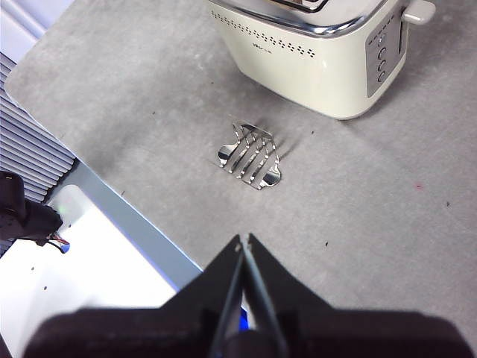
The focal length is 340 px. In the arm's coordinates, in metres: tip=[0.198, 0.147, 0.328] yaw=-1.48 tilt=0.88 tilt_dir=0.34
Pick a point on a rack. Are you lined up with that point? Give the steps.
Rack: at (252, 156)
Where the gripper would land if it went straight down: (320, 323)
Offset right in the image ≈ -0.078 m
Offset up in the image ≈ 0.232 m
Image right, in the arm's axes = (cos(yaw), sin(yaw)) = (cos(-1.48), sin(-1.48)) = (0.091, -0.996)
Image up, in the arm's axes = (-sin(yaw), cos(yaw)) = (0.996, 0.091)
Move = offset right × image right + offset up × image up = -0.078 × (0.091, -0.996) + 0.232 × (0.996, 0.091) = (0.224, 0.099) m
Target = tip + move = (0.198, 0.147) + (0.224, 0.099) = (0.422, 0.246) m
Distance to move = √(0.224² + 0.099²) = 0.245 m
Lined up (within 0.02 m)? 0.245 ≥ 0.02, so no
